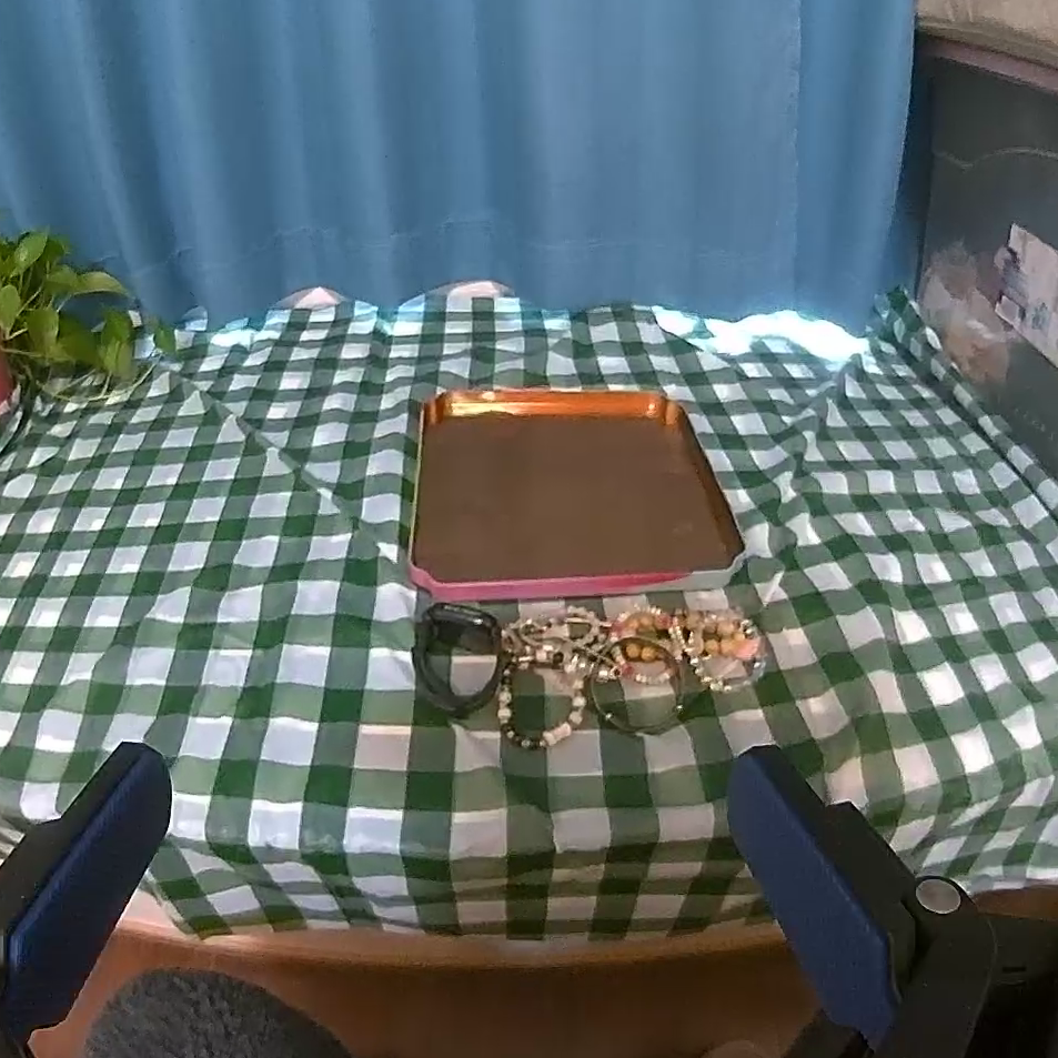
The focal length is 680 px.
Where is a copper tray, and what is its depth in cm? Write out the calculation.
Position in the image: (544, 493)
Edges: (416, 494), (722, 494)
Span in the image = 722 − 416 = 306 px
True span ≈ 25.9 cm
Distance from the camera = focal length × true span / span in the image = 680 × 25.9 / 306 = 57.6 cm
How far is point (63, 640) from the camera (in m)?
0.468
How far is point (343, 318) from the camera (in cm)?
82.1
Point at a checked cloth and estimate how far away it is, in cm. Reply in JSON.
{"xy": [174, 563], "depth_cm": 52.5}
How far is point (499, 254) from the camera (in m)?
0.786
